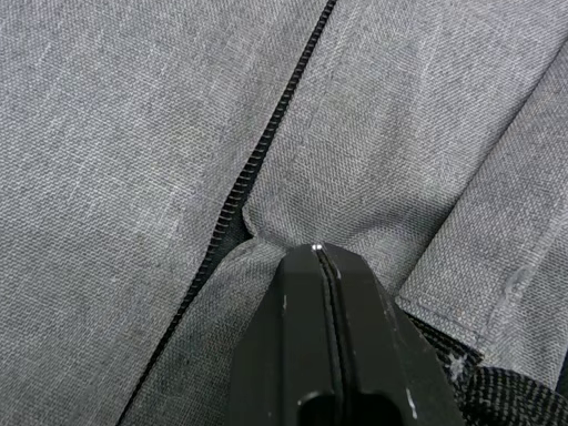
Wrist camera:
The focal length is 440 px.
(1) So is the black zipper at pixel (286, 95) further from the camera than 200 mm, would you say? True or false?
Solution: False.
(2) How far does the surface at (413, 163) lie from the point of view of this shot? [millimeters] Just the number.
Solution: 103
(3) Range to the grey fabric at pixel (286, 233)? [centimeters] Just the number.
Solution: 10
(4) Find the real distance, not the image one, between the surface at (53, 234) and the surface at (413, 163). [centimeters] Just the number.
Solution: 8
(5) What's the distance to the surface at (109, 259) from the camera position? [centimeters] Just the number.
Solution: 8
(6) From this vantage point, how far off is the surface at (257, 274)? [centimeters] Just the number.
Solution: 9
